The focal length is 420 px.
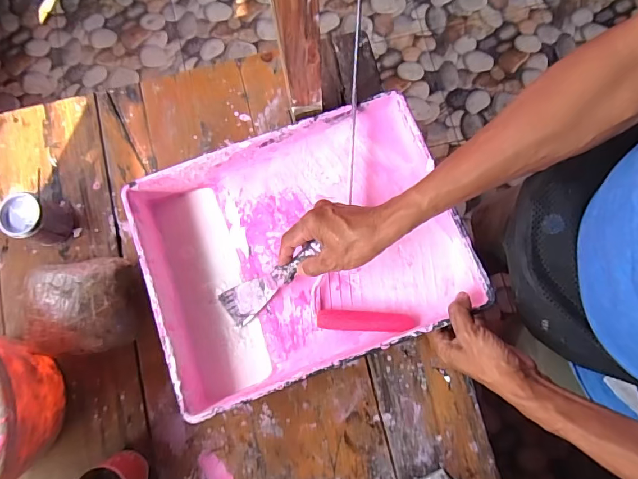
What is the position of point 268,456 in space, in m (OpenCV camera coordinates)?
(-0.061, 0.261, 0.512)

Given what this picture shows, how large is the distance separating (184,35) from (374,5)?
66.7cm

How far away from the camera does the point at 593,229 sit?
35.1 centimetres

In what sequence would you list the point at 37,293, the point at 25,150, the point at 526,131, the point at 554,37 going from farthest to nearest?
the point at 554,37 > the point at 25,150 > the point at 37,293 > the point at 526,131

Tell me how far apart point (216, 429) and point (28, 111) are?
51.4 centimetres

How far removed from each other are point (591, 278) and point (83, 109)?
64.7 cm

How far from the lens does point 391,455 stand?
1.666 ft

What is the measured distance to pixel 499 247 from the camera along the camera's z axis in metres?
0.686

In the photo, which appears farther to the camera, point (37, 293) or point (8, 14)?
point (8, 14)

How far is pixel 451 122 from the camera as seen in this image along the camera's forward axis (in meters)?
1.376

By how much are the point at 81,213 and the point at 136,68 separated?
1058 mm

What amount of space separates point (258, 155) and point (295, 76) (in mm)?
125

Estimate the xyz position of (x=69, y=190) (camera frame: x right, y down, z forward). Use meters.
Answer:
(-0.344, -0.067, 0.584)

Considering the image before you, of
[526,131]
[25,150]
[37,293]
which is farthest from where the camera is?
[25,150]

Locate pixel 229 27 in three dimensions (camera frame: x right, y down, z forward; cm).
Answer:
(-30.8, -73.1, 146.7)

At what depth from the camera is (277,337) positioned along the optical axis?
0.505m

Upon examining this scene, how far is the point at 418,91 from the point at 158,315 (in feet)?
3.915

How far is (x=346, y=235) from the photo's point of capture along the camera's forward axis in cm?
40.4

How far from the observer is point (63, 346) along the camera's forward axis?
1.557ft

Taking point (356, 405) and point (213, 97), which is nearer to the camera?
point (356, 405)

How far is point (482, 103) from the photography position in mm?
1399

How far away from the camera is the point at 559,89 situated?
1.093ft

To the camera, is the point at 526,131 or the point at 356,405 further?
the point at 356,405
